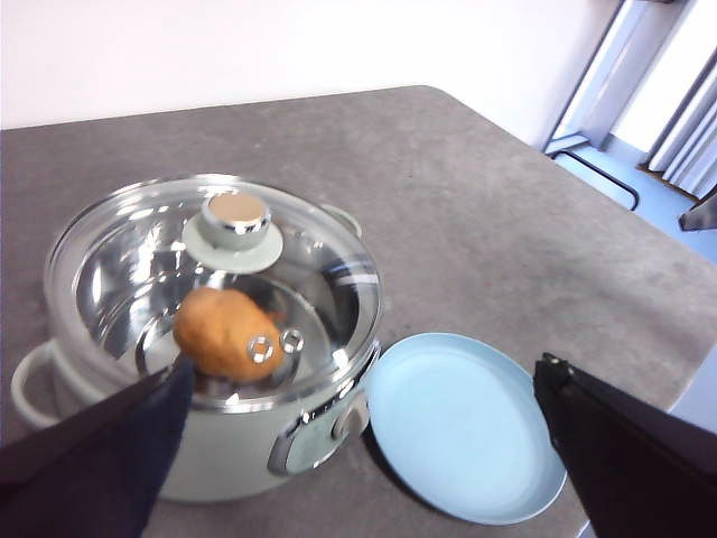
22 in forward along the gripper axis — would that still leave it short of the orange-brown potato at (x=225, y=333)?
no
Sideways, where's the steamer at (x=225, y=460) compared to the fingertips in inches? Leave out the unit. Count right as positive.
-3.6
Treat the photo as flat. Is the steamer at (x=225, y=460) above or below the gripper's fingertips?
below
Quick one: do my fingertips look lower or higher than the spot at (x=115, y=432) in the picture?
higher
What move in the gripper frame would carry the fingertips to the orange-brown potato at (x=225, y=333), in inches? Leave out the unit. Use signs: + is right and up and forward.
(-4.1, -4.2, 8.8)
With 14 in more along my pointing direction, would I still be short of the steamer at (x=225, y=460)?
no
